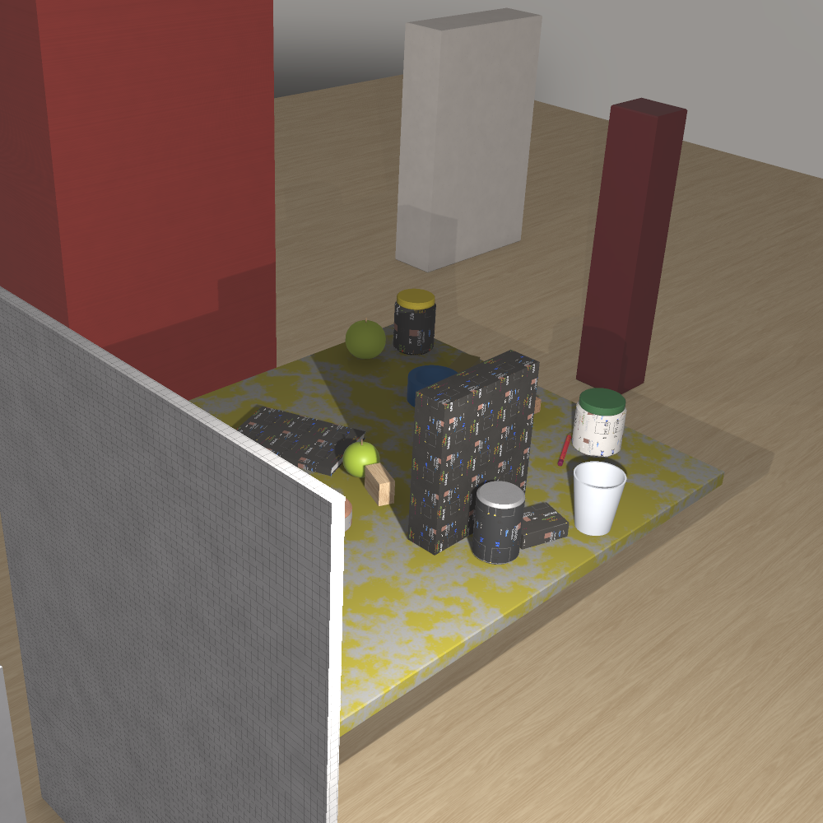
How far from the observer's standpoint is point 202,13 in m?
3.214

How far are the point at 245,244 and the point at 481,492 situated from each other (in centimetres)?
205.3

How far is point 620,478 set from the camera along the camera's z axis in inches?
74.12

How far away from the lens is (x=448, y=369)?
7.477ft

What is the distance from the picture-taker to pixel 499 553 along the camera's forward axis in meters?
1.794

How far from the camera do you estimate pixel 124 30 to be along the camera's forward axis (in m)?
3.064

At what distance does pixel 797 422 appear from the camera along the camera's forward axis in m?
3.875

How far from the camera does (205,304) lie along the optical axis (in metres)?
3.607

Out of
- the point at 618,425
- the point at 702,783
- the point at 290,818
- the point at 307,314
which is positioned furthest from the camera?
the point at 307,314

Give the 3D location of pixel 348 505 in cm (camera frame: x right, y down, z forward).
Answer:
(-10.0, 15.0, 186.9)

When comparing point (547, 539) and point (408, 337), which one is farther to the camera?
point (408, 337)

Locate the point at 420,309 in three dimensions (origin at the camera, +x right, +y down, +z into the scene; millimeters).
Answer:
(18, -206, 2385)

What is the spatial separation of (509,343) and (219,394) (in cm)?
219.2

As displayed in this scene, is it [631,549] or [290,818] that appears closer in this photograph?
[290,818]

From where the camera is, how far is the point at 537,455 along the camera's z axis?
2.102 meters

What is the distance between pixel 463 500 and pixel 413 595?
7.02 inches

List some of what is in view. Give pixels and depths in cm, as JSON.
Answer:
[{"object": "jar", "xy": [414, 322], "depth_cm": 239.2}, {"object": "block", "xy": [379, 484], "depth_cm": 191.4}]

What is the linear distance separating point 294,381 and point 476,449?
0.619 metres
